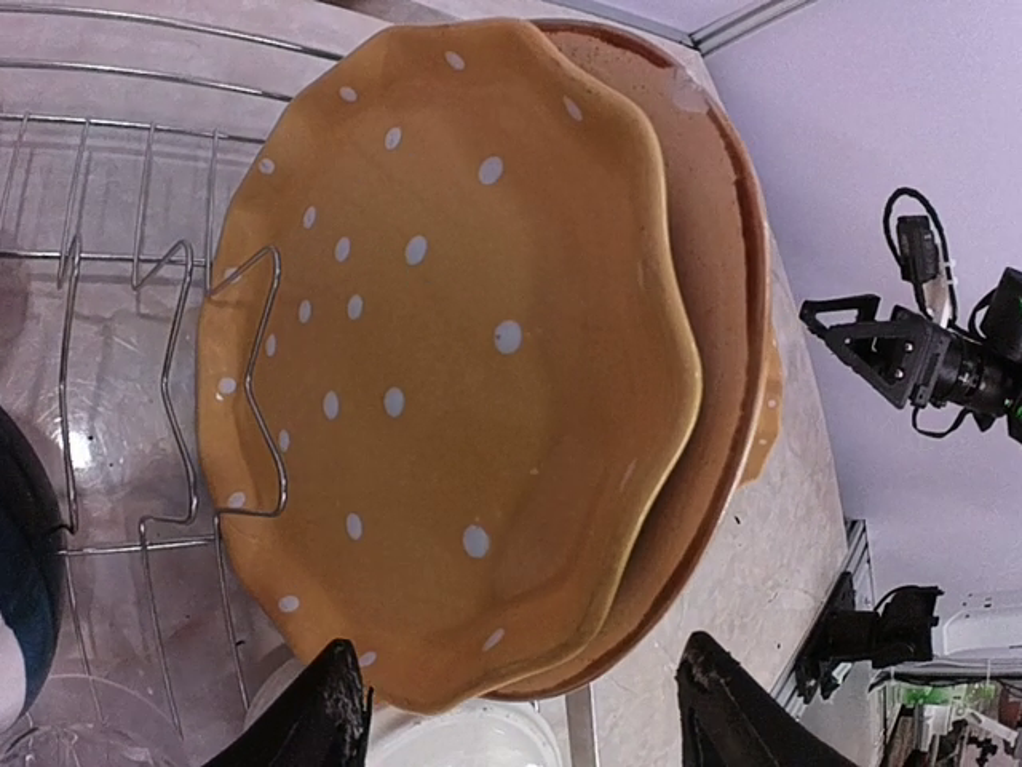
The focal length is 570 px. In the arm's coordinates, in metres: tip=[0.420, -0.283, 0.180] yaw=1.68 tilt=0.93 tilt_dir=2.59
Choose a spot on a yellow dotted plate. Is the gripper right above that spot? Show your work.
Yellow dotted plate: pixel (476, 382)
Spot straight below the gripper: (343, 605)
Offset right in the image: about 0.010 m
Offset up in the image: about 0.059 m
Image right, in the arm's axes = (cos(yaw), sin(yaw)) = (cos(1.68), sin(1.68)) = (-0.109, 0.994)
Image up, in the arm's axes = (-sin(yaw), cos(yaw)) = (-0.994, -0.109)
Move = offset right * image right + offset up * image up = 0.010 * (-0.109, 0.994) + 0.059 * (-0.994, -0.109) = (-0.060, 0.004) m
Goal = tip + move = (0.420, -0.283) + (-0.060, 0.004) = (0.360, -0.279) m
Length of the move = sqrt((-0.060)^2 + 0.004^2) = 0.060 m
Lined up (within 0.02 m)? 0.060 >= 0.02, so no
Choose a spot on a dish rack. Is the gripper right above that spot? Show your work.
Dish rack: pixel (107, 235)
Spot straight below the gripper: (343, 605)
Offset right in the image: about -0.089 m
Offset up in the image: about 0.137 m
Image right, in the arm's axes = (cos(yaw), sin(yaw)) = (cos(1.68), sin(1.68)) = (-0.109, 0.994)
Image up, in the arm's axes = (-sin(yaw), cos(yaw)) = (-0.994, -0.109)
Move = offset right * image right + offset up * image up = -0.089 * (-0.109, 0.994) + 0.137 * (-0.994, -0.109) = (-0.126, -0.103) m
Goal = tip + move = (0.420, -0.283) + (-0.126, -0.103) = (0.294, -0.386) m
Length of the move = sqrt((-0.126)^2 + (-0.103)^2) = 0.163 m
Lined up (within 0.02 m)? 0.163 >= 0.02, so no
